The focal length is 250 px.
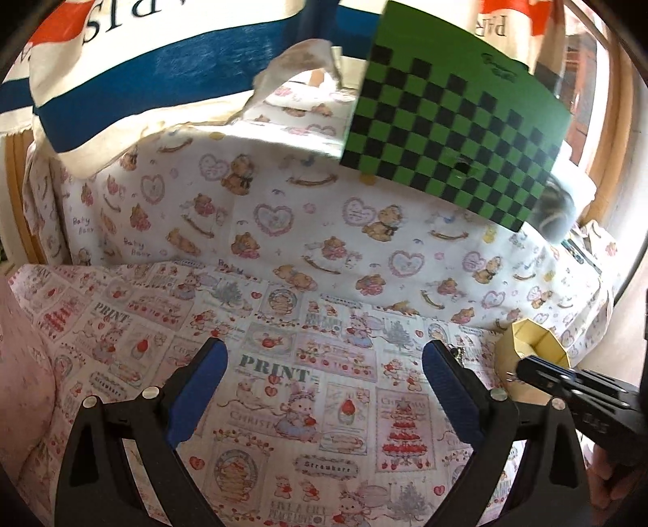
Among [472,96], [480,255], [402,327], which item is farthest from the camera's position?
[402,327]

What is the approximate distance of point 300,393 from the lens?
0.17 metres

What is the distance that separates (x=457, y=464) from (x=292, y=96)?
1.327 ft

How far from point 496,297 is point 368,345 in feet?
0.57

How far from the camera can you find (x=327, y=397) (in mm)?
170

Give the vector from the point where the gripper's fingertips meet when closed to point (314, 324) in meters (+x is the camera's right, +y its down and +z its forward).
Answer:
(-0.007, 0.014, 0.095)

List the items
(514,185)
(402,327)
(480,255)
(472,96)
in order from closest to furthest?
(472,96) < (514,185) < (480,255) < (402,327)

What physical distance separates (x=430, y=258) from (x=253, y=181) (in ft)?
0.58

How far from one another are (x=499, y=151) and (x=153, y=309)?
322 millimetres

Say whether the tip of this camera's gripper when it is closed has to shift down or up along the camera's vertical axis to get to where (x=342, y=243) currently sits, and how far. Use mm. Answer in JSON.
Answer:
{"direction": "up", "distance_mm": 59}

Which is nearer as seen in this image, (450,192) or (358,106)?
(358,106)

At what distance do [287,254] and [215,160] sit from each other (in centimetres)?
11.1

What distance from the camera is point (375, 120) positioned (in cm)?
13.9

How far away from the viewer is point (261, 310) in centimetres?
22.5

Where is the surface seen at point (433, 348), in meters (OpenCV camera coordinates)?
(0.050, 0.035, 0.100)

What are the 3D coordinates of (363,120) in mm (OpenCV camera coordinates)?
(27, -98, 140)

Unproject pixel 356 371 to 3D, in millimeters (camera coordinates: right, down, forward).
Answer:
(29, 84, 196)

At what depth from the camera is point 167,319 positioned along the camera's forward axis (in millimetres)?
189

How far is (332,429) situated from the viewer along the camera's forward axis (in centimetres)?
15.1

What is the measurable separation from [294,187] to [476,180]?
0.479 ft

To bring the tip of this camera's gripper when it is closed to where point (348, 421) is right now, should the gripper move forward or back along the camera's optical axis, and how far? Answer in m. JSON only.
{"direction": "forward", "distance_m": 0.028}

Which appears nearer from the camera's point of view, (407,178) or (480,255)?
(407,178)

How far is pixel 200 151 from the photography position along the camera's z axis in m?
0.18

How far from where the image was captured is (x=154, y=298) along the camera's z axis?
20.4cm

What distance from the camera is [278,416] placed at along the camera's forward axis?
5.89 inches

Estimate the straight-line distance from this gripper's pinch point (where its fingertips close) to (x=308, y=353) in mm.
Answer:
76

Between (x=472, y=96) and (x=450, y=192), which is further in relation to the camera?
(x=450, y=192)
